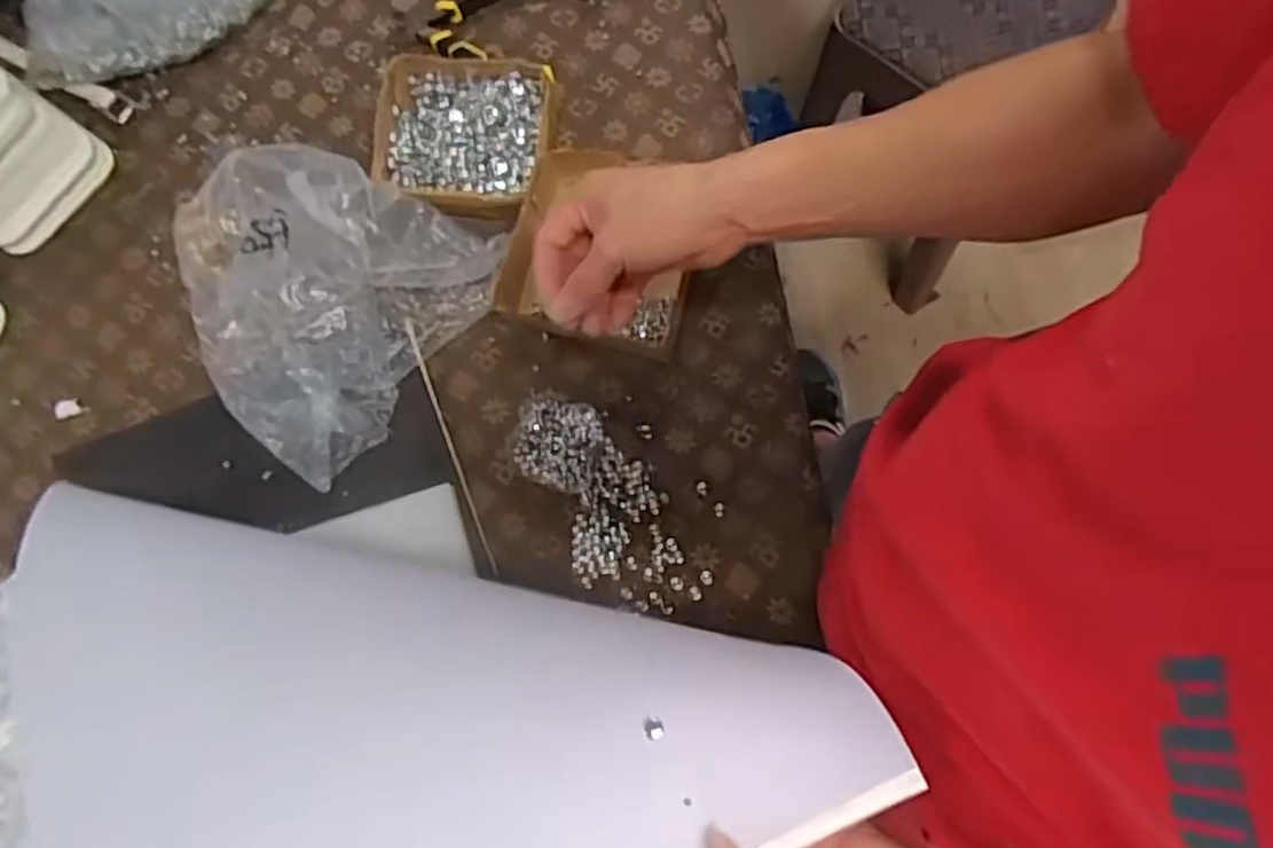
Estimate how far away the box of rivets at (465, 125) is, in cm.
67.8
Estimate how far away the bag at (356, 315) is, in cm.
64.9
